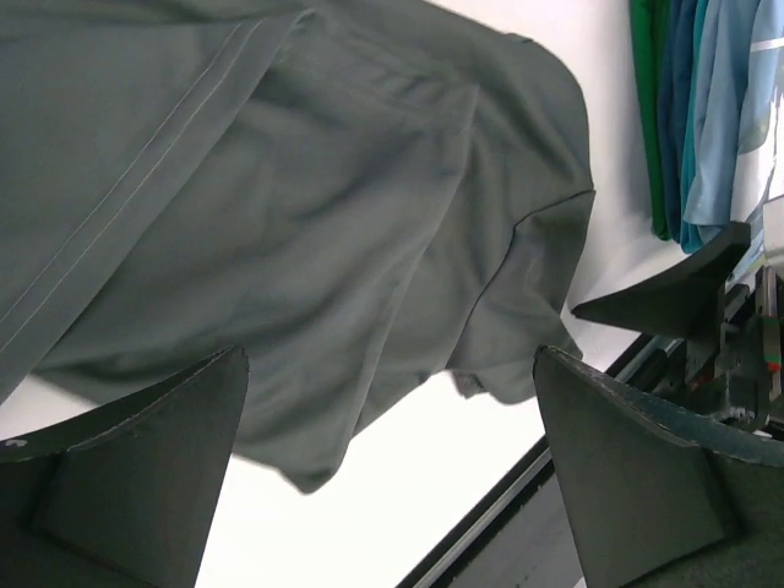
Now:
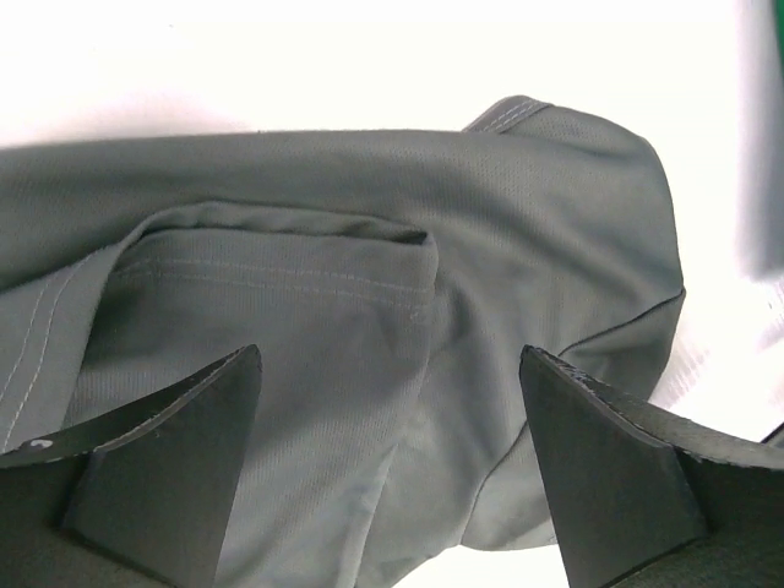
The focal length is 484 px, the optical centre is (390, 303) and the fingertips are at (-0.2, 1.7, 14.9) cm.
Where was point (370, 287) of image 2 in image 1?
[431, 113]
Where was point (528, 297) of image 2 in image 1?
[513, 164]
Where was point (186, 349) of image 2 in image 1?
[307, 118]
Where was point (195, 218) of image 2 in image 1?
[331, 30]
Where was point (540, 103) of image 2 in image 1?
[525, 37]
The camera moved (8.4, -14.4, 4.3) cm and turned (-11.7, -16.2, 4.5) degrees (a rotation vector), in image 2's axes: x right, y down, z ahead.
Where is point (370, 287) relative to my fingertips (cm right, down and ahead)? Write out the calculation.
Same point in image 1: (431, 113)
Lens distortion: small
Without the rotation = (431, 113) rotated by (11.7, 16.2, -4.5) degrees = (567, -41)
Disparity in y = -41 − 287 = -328 px
Pixels from centre = -41 − 303 = -344 px
Depth = (focal length × move down − pixels from centre × move ahead) / disparity = (484 × (-14.4) − (-344) × 4.3) / (-328) = (-6969.6 − (-1479.2)) / (-328) = -5490.4 / (-328) = 16.7 cm
Right of the camera = (x − centre x) × depth / focal length = (370 − 390) × 16.7 / 484 = -0.7 cm
Down from the camera = (y − centre y) × depth / focal length = (287 − 303) × 16.7 / 484 = -0.6 cm
From the fingertips = (right, down, depth) − fingertips = (-0.7, -0.6, 16.7) − (-0.2, 1.7, 14.9) = (-0.5, -2.3, 1.8) cm
If I closed now, would that point be between the fingertips? no
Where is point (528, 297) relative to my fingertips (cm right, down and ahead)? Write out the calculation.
Same point in image 1: (513, 164)
Lens distortion: small
Without the rotation = (513, 164) rotated by (11.7, 16.2, -4.5) degrees = (677, 3)
Disparity in y = 3 − 297 = -294 px
Pixels from centre = 3 − 303 = -300 px
Depth = (focal length × move down − pixels from centre × move ahead) / disparity = (484 × (-14.4) − (-300) × 4.3) / (-294) = (-6969.6 − (-1290)) / (-294) = -5679.6 / (-294) = 19.3 cm
Right of the camera = (x − centre x) × depth / focal length = (528 − 390) × 19.3 / 484 = 5.5 cm
Down from the camera = (y − centre y) × depth / focal length = (297 − 303) × 19.3 / 484 = -0.2 cm
From the fingertips = (right, down, depth) − fingertips = (5.5, -0.2, 19.3) − (-0.2, 1.7, 14.9) = (5.7, -1.9, 4.4) cm
If I closed now, would that point be between the fingertips? no
